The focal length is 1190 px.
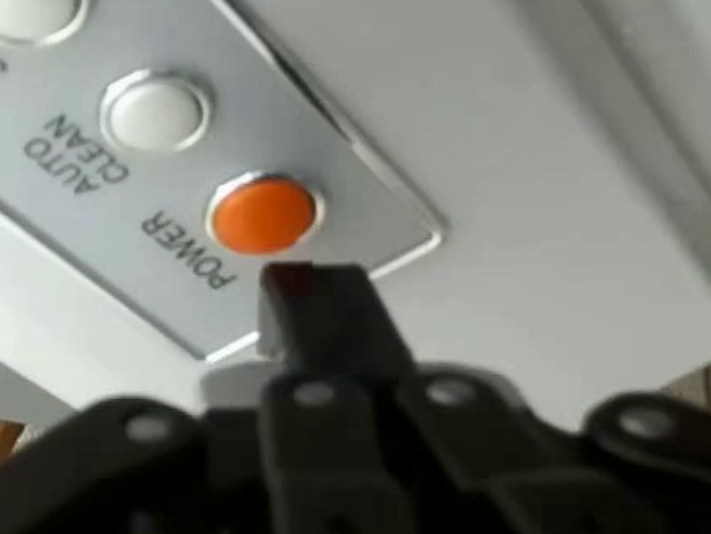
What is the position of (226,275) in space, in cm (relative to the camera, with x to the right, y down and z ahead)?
(-2.0, 0.1, 18.6)

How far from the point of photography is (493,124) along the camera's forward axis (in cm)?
17.3

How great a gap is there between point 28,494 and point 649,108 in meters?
0.122

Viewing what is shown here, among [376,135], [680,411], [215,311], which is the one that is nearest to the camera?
[680,411]

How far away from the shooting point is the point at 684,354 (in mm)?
229

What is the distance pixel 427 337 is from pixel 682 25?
0.064m

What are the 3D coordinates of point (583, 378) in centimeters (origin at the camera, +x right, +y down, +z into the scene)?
(3.9, 1.9, 22.8)

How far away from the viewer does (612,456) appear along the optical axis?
0.127m

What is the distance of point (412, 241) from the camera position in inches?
7.38

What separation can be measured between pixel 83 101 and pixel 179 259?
0.035 meters

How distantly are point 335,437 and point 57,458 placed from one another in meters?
0.028

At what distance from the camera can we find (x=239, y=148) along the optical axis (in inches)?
6.52

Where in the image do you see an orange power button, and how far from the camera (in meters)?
(262, 214), 0.174 meters

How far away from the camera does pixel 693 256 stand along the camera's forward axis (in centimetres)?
21.0

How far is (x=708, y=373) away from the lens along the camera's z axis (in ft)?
2.956

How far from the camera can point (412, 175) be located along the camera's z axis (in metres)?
0.178

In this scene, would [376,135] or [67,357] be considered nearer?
[376,135]

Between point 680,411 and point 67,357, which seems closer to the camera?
point 680,411
